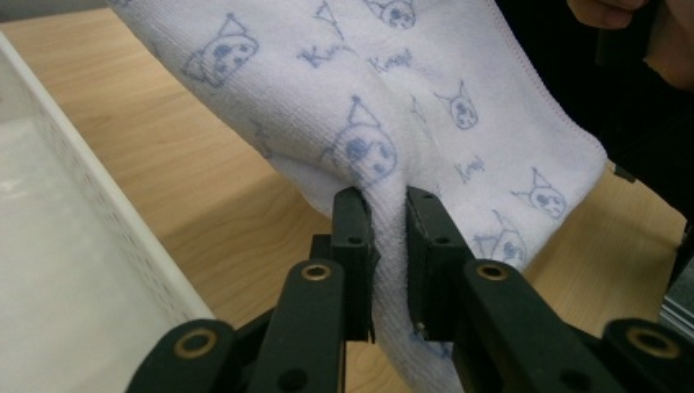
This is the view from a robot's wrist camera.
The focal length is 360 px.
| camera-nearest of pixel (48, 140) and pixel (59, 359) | pixel (59, 359) |
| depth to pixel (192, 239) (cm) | 23.8 |
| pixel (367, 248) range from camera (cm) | 7.7 |
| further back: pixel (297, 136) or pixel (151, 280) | pixel (151, 280) |
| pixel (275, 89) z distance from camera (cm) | 9.6 |
